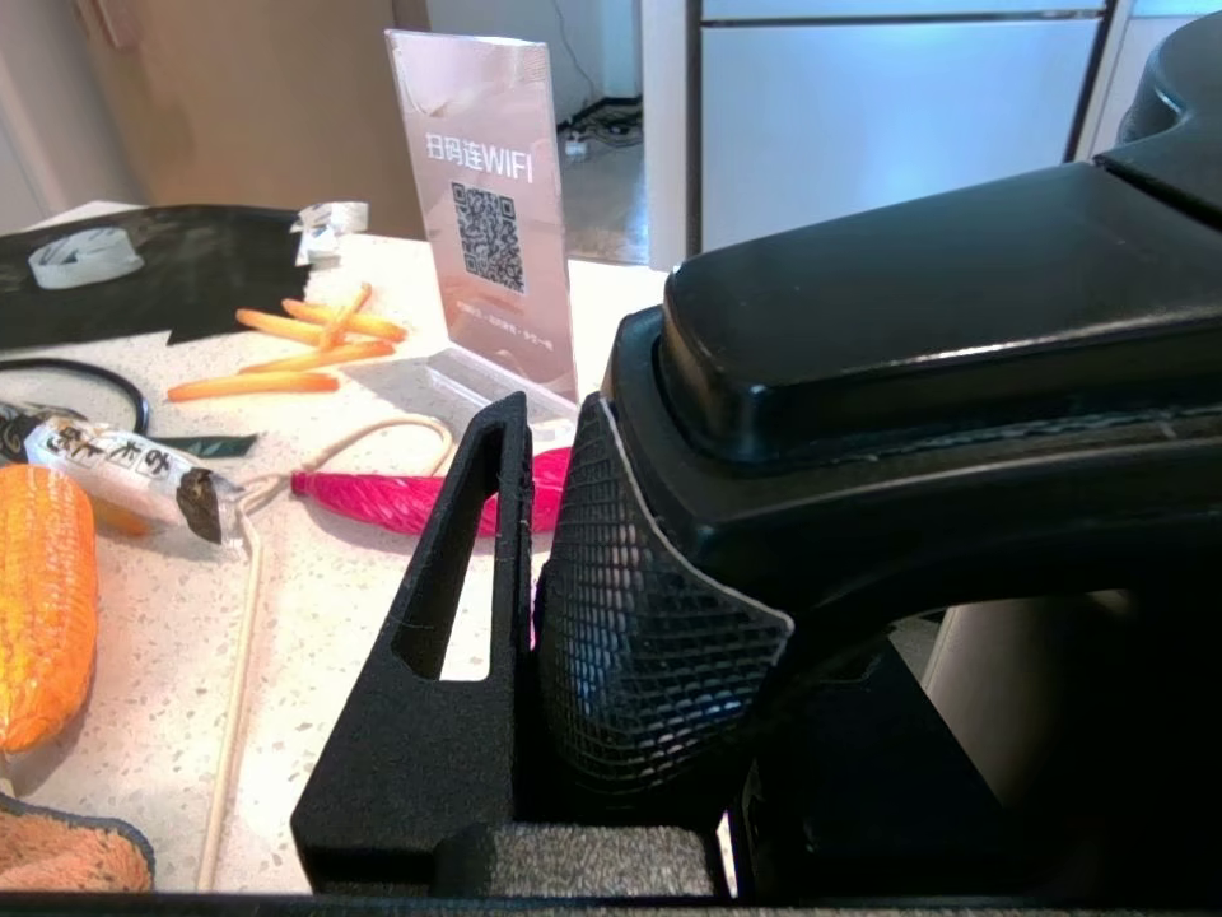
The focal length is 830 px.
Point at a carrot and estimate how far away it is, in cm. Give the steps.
Location: (248, 383)
Edges: (169, 390), (337, 379)
Size in the image = √((337 - 169)² + (390 - 379)²) = 168 px
Physical size ≈ 9.4 cm
Depth = focal length · physical size / size in the image = 830 · 9.4 / 168 = 46.4 cm
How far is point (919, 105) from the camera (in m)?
1.422
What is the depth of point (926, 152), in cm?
145.8
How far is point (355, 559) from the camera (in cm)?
32.5
